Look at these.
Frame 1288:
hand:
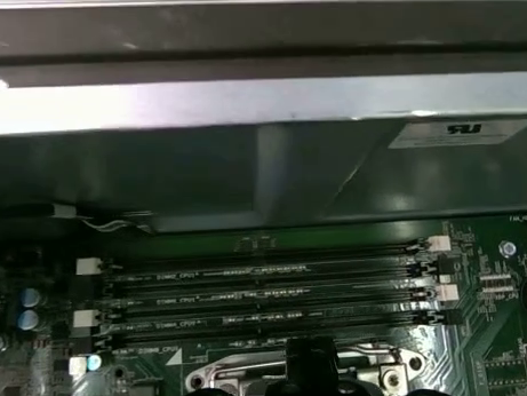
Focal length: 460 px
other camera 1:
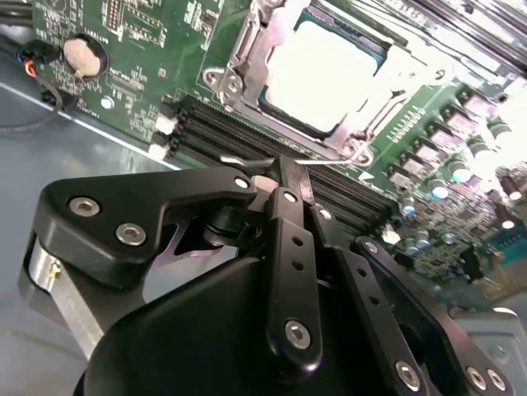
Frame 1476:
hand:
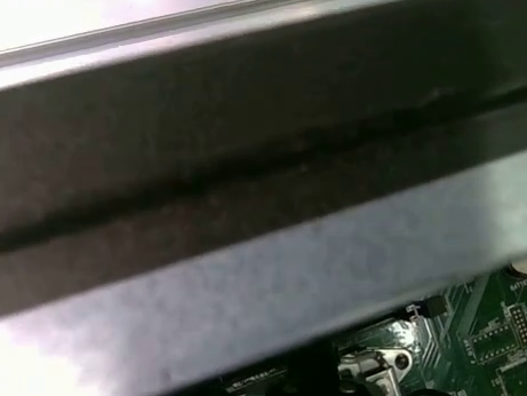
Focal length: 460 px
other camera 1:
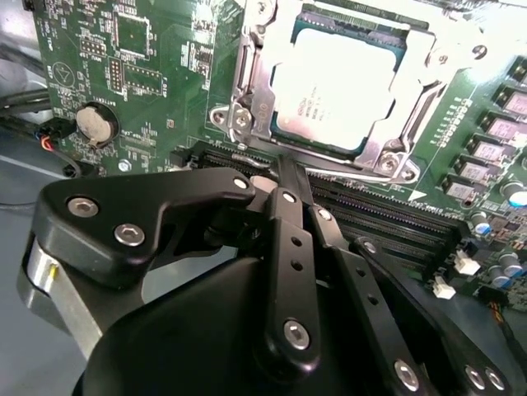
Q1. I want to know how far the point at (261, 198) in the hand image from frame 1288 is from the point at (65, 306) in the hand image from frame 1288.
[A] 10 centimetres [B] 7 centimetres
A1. [A] 10 centimetres

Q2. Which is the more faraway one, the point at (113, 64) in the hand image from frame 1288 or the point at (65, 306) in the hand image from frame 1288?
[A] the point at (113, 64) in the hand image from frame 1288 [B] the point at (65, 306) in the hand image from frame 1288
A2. [B] the point at (65, 306) in the hand image from frame 1288

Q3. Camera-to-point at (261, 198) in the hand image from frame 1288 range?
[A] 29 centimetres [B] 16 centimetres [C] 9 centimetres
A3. [B] 16 centimetres

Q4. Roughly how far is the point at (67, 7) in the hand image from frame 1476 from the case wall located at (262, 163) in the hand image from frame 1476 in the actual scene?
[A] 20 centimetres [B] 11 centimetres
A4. [A] 20 centimetres

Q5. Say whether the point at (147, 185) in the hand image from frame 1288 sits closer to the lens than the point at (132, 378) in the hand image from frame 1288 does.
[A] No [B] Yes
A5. [B] Yes

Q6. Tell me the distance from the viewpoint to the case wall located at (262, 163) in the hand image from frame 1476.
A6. 3 centimetres

